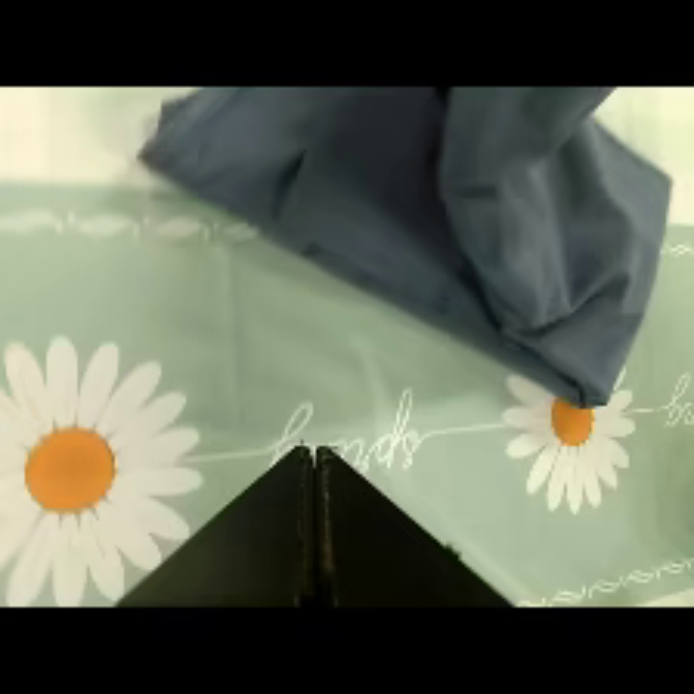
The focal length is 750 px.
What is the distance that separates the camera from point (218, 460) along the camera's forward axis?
354mm

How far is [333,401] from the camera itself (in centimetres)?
38.8

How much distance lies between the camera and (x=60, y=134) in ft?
1.09

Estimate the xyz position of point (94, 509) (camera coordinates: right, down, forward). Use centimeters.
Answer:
(-9.9, 6.5, 32.3)

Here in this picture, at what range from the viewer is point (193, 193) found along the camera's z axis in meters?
0.36

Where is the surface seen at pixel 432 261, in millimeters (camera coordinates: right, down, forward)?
(62, -56, 428)

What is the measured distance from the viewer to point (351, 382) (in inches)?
15.55

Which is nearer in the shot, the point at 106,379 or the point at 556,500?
the point at 106,379

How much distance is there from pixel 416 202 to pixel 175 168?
142 mm

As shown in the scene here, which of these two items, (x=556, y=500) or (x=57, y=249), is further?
(x=556, y=500)

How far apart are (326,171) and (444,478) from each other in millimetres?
182

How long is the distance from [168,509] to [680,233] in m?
0.42

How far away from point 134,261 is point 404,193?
0.16 meters

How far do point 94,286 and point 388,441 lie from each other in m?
0.17

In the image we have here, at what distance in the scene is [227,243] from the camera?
0.37m

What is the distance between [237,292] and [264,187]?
0.06m

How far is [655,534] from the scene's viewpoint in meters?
0.51

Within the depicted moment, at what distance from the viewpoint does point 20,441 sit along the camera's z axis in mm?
311

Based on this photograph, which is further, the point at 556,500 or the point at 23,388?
the point at 556,500

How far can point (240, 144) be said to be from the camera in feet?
1.23

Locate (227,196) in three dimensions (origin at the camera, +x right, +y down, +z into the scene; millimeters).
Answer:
(-48, -81, 369)
